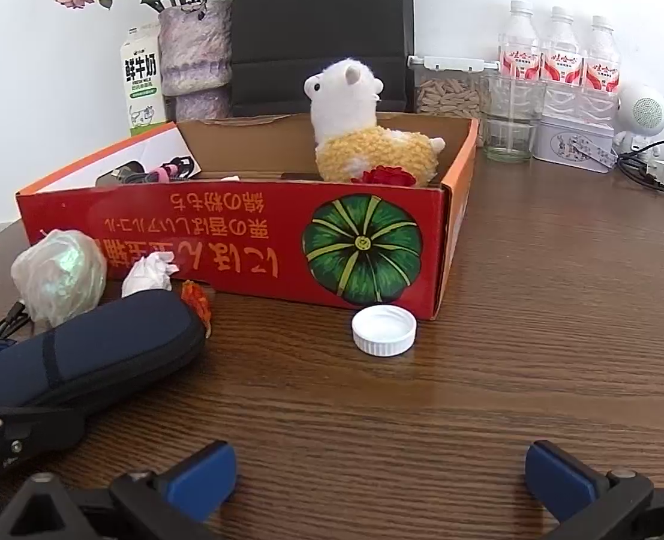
1. Compute the depth of the point at (555, 436) in camera coordinates. In inches, please. Round it. Use a full sentence.
The distance from the camera to the point at (555, 436) is 6 inches.
2. Compute the depth of the white cap seen at (385, 330) in camera coordinates. In inches, please. Round it. Use a full sentence.
The distance from the camera to the white cap seen at (385, 330) is 8 inches.
3. Compute the depth of the point at (186, 160) in camera coordinates. In inches, please. Round it. Use a full sentence.
The distance from the camera to the point at (186, 160) is 15 inches.
4. Compute the depth of the point at (203, 500) in camera coordinates. In inches, please. Round it. Use a full sentence.
The distance from the camera to the point at (203, 500) is 4 inches.
5. Compute the depth of the point at (134, 531) in camera coordinates. In inches, please. Round it. Use a full sentence.
The distance from the camera to the point at (134, 531) is 3 inches.
6. Compute the depth of the point at (36, 209) in camera coordinates. In inches, please. Round it. Use a full sentence.
The distance from the camera to the point at (36, 209) is 11 inches.
7. Is the point at (439, 522) set back farther from the camera than the point at (216, 105)? (yes/no)
no
8. Please give distance of the white cap seen at (385, 330) from the point at (203, 500). In inches, please. Round it. Use a full sentence.
The white cap seen at (385, 330) and the point at (203, 500) are 5 inches apart.
